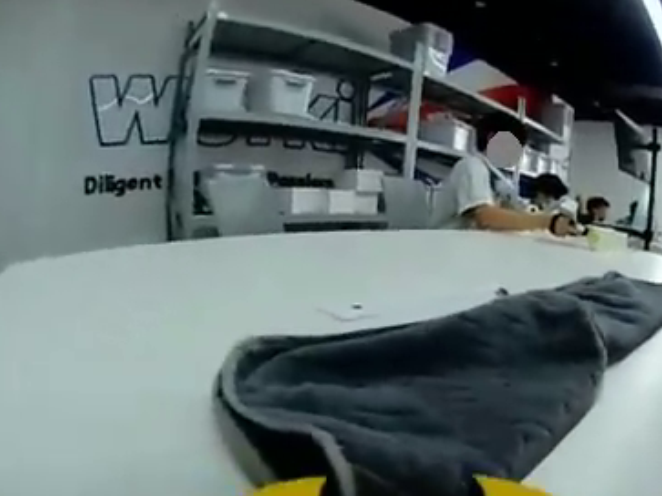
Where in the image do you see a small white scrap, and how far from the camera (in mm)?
(347, 310), 392 mm

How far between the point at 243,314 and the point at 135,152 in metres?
2.274

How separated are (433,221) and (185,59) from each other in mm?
1943

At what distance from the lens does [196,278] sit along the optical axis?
520mm

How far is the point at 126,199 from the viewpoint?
2.206 metres

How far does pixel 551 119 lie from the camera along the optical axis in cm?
474.1

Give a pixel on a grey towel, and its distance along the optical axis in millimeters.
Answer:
(447,385), 199 millimeters

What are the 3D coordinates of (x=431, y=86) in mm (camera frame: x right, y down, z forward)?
(770, -1391, 3008)

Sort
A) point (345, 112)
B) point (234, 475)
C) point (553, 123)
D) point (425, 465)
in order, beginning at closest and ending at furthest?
point (425, 465), point (234, 475), point (345, 112), point (553, 123)

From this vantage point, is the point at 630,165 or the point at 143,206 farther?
the point at 143,206

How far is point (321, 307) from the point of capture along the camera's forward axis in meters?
0.402

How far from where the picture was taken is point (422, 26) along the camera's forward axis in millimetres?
2704

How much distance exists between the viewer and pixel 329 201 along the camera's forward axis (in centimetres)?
246.0

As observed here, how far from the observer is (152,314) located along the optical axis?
1.210 ft

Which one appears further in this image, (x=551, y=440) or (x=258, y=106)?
(x=258, y=106)

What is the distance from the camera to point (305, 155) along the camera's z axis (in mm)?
2946

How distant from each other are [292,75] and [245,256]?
1.632 metres

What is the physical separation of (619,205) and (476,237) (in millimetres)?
5710

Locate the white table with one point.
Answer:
(46,431)

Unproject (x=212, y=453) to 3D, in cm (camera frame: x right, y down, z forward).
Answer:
(-6.4, 9.7, 16.7)
